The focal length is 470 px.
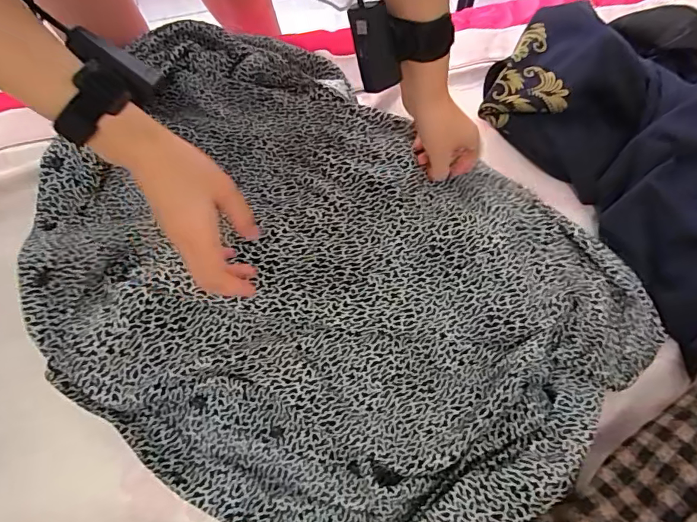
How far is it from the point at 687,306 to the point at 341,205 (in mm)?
395

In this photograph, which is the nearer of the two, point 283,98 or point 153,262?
point 153,262

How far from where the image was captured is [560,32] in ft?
1.673

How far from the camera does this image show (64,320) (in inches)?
18.81

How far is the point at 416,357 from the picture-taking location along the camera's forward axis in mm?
510

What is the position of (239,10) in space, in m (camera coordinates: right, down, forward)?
(-0.158, -0.364, 0.671)

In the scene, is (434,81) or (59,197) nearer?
(434,81)

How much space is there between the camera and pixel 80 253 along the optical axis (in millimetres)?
484

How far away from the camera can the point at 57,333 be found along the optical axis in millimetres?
472

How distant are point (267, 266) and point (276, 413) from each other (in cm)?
15.0

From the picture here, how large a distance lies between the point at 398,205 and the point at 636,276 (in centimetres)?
26.7

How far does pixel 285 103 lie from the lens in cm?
54.0

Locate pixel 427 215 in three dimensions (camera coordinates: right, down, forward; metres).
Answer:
(0.089, -0.052, 0.521)

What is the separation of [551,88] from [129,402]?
21.42 inches

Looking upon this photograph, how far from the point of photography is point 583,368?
0.483 meters

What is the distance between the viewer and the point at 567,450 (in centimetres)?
44.6

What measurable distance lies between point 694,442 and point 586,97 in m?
0.380

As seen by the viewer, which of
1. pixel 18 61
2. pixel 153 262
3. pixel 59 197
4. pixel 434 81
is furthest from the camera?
pixel 59 197

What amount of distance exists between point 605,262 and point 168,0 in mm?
1345

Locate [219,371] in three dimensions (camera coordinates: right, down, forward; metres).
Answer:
(-0.132, 0.112, 0.485)

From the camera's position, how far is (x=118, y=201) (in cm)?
54.7

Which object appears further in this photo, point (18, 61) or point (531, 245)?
point (531, 245)

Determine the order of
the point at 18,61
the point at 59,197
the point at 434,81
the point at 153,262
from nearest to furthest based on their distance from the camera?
1. the point at 18,61
2. the point at 434,81
3. the point at 153,262
4. the point at 59,197
